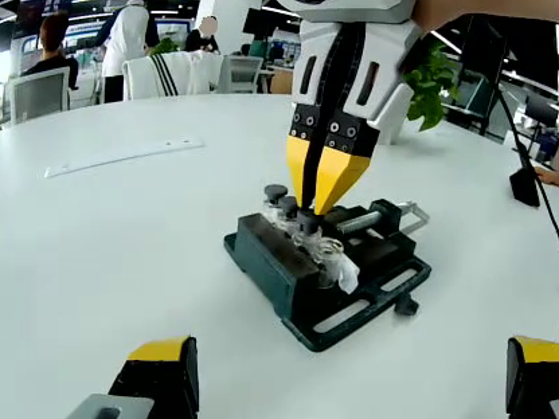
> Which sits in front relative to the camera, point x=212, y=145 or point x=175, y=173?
point x=175, y=173
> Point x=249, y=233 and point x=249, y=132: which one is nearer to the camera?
point x=249, y=233
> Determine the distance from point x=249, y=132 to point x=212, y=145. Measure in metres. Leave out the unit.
0.126
